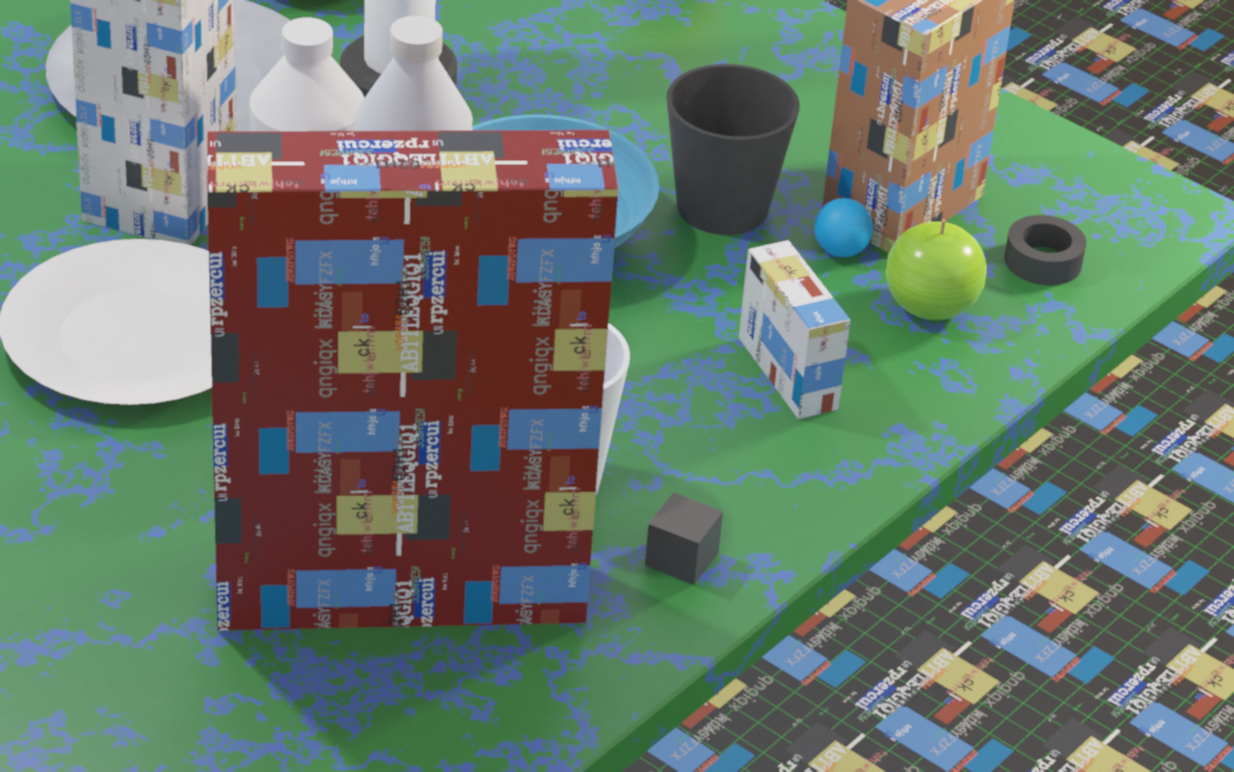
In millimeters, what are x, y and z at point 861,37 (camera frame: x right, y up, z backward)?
(152, 216, -2017)

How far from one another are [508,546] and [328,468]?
0.11 m

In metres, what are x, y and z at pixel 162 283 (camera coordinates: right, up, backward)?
(-0.281, 0.063, -2.008)

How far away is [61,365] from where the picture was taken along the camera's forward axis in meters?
1.94

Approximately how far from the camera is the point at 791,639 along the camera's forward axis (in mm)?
2745

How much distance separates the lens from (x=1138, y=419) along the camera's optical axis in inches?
118.22

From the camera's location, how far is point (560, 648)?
178.6 cm

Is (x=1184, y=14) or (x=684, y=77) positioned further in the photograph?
(x=1184, y=14)

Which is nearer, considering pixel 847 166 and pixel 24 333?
pixel 24 333

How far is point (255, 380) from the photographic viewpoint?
1.67 metres

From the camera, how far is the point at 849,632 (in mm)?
2756

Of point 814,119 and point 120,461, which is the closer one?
point 120,461

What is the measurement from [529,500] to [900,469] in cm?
28.1

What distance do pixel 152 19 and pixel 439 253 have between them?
39.8cm

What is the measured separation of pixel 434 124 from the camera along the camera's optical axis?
1.90 m

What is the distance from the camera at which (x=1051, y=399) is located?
199.5 cm

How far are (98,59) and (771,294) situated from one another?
43.4cm
